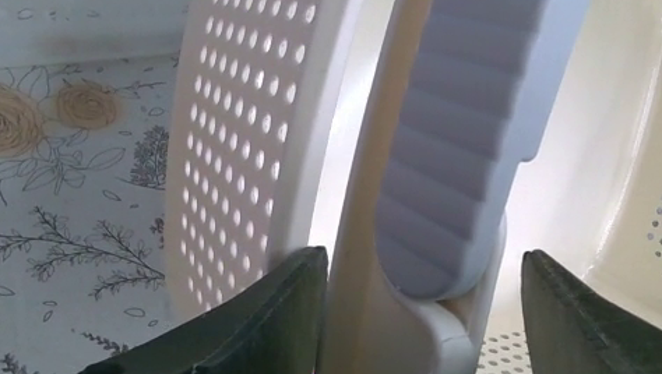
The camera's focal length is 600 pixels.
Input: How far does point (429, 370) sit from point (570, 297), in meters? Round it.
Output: 0.03
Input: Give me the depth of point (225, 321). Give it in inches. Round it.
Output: 4
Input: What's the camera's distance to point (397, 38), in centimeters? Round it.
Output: 12
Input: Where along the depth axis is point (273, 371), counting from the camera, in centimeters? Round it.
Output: 11
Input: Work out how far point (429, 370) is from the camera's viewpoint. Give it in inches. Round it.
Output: 4
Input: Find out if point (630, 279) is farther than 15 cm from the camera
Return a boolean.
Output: True
